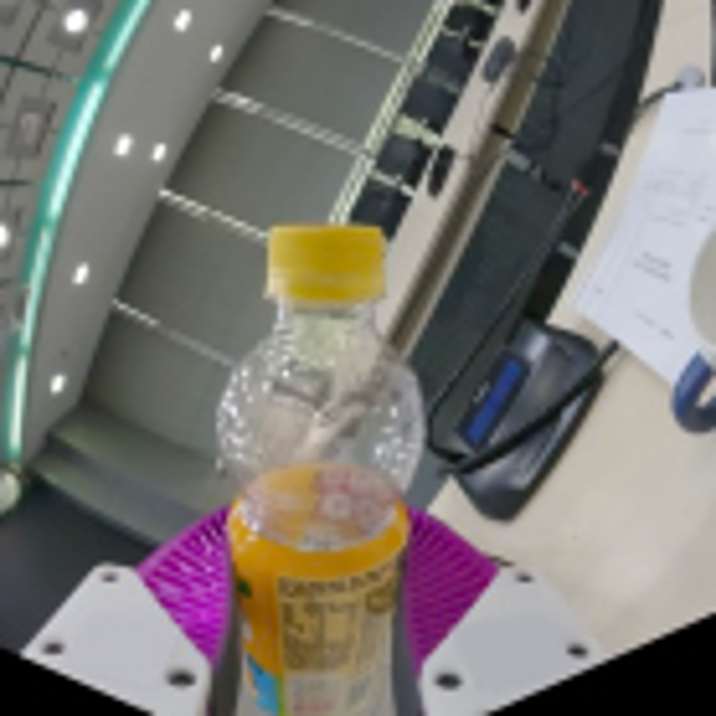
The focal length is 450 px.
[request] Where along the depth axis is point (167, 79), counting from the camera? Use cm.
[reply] 320.1 centimetres
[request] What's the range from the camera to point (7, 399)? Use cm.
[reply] 305.8 centimetres
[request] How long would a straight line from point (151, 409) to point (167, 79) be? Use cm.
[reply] 364.9 centimetres
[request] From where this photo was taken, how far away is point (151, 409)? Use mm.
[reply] 4930 millimetres
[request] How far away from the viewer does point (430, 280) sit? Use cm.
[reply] 152.4 centimetres
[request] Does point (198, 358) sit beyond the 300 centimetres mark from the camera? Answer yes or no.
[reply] yes
